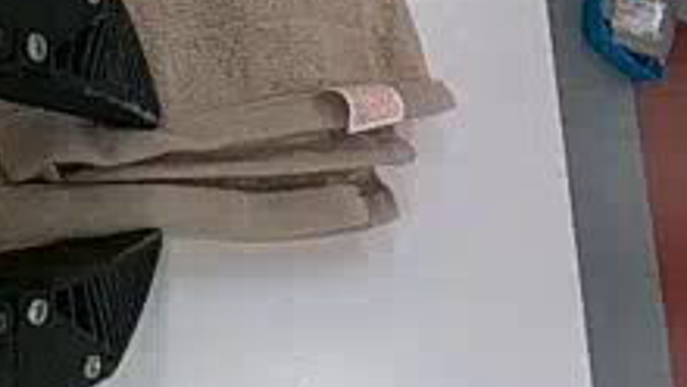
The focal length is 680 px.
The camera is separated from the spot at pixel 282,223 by 0.234m.
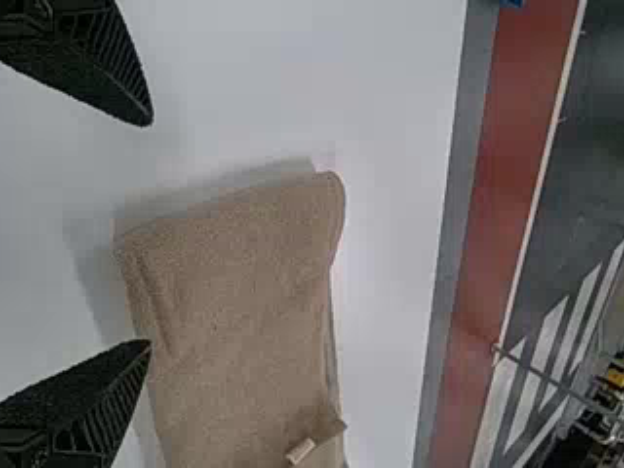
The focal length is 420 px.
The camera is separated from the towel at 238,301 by 0.320m.
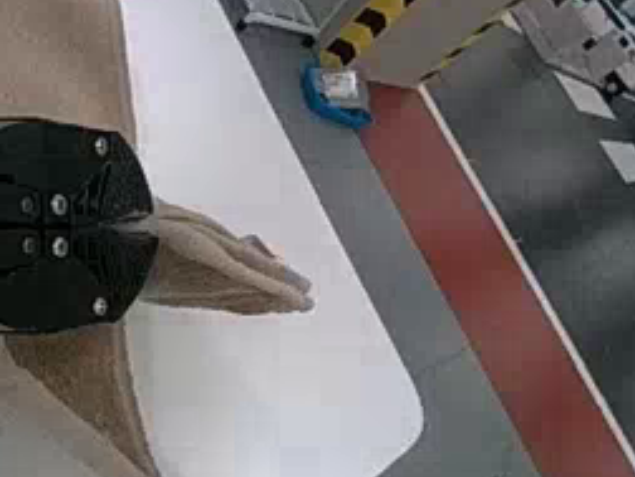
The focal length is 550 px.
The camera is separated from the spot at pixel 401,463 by 1.589m.
